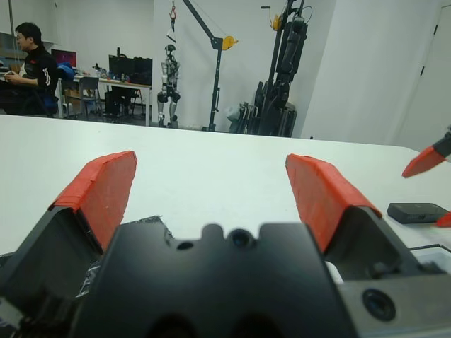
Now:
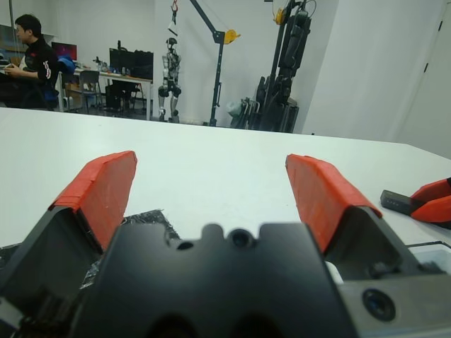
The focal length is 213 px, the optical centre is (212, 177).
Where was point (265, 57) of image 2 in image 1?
[263, 63]
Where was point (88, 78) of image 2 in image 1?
[87, 84]
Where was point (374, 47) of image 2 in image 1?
[370, 52]
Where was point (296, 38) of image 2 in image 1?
[293, 44]
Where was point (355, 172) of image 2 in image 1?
[354, 175]
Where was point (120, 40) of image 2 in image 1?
[120, 47]
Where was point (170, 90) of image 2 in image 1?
[169, 96]
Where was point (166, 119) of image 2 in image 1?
[165, 124]
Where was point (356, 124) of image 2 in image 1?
[354, 128]
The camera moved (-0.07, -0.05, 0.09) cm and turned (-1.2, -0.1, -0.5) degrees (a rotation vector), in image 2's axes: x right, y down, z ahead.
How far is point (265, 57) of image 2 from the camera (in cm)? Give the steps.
Same point in image 1: (263, 63)
Lens distortion: small
With the camera's turn undone = (263, 63) rotated by (1.2, 0.1, 0.5) degrees = (265, 58)
Disparity in y = 58 - 57 = 1 px, too small to triangulate
Depth by eye ≈ 252.9 cm
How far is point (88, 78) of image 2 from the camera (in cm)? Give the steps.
Same point in image 1: (87, 84)
Lens distortion: small
With the camera's turn undone = (87, 84) rotated by (1.2, 0.1, 0.5) degrees = (87, 78)
Disparity in x = 87 - 88 = -1 px, too small to triangulate
Depth by eye ≈ 283.4 cm
